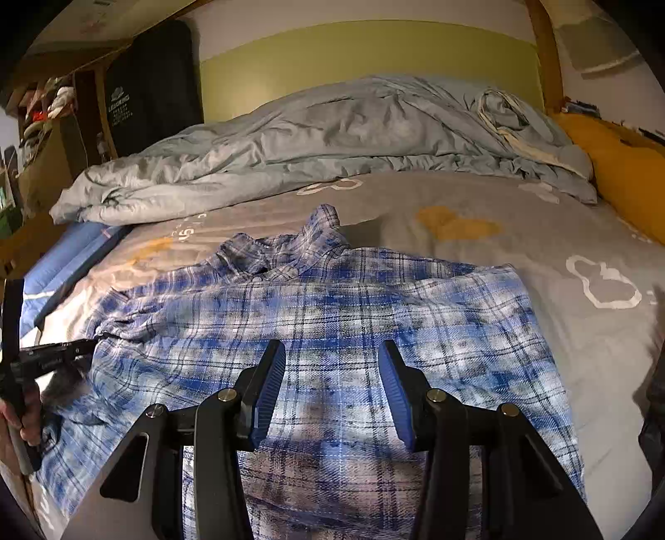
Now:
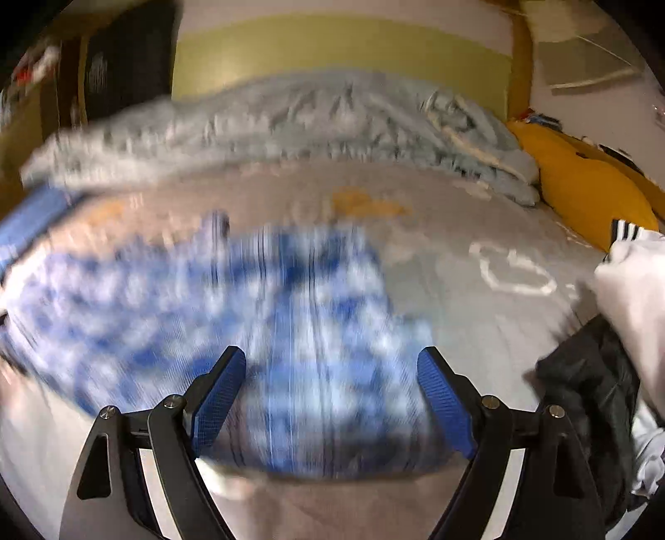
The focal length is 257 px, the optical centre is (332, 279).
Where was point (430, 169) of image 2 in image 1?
[493, 173]
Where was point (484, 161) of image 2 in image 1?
[543, 160]
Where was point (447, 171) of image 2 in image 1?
[508, 174]
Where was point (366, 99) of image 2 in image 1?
[416, 105]
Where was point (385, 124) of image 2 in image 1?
[440, 130]
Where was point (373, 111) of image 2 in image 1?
[426, 117]
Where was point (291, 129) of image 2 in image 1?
[347, 143]
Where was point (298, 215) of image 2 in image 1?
[391, 241]
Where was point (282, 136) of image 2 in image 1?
[338, 150]
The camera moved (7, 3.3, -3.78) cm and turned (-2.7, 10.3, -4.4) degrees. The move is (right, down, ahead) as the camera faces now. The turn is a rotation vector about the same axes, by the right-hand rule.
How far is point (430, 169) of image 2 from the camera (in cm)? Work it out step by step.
In image 1: (493, 173)
Lens distortion: too large to triangulate
Depth by eye ≈ 61.2 cm
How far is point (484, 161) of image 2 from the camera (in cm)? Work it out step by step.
In image 1: (543, 160)
Lens distortion: too large to triangulate
Depth by eye ≈ 56.3 cm
